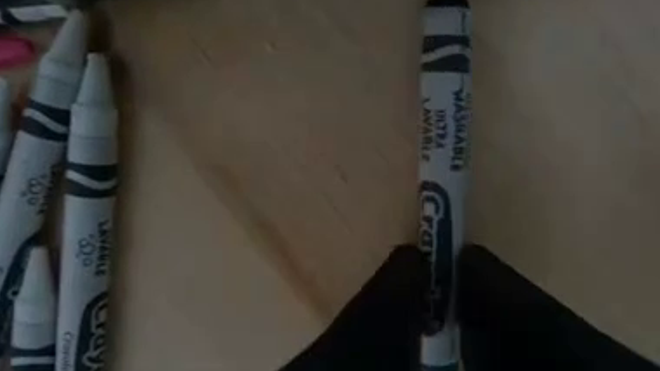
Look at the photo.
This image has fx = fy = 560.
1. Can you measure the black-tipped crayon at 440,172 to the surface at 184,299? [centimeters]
5.6 cm
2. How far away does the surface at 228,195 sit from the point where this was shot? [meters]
0.109 m
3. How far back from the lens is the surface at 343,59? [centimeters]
10.1 cm
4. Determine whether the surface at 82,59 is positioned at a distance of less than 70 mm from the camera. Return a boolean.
False
